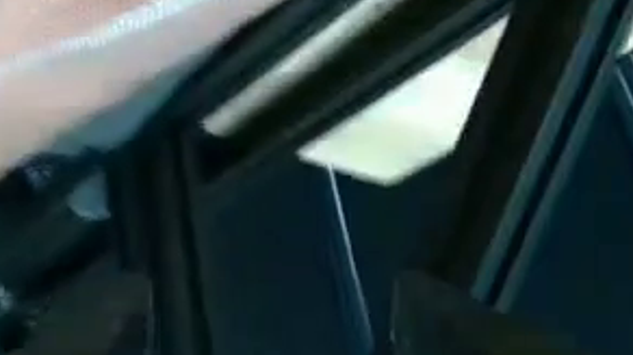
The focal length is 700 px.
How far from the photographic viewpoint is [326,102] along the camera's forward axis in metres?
0.304

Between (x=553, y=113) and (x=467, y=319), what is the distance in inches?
4.56

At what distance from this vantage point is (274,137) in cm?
32.4

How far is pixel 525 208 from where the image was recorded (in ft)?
0.641

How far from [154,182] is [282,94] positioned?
0.224 ft

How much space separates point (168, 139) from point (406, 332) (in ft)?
0.735

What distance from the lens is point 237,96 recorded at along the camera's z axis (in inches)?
11.64

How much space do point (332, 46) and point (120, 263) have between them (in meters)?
0.129

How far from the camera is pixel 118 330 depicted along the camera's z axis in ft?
0.258

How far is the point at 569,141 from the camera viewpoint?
0.197 m

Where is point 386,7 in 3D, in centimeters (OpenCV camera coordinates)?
(2.5, -6.2, 26.4)

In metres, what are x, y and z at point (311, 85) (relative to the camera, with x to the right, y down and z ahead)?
(-0.003, -0.039, 0.299)

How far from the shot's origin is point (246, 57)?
271mm

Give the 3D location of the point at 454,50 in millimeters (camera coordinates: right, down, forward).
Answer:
(52, -50, 287)

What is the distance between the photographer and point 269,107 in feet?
1.011

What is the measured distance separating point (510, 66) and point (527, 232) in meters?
0.045

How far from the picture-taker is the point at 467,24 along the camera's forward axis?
10.86 inches
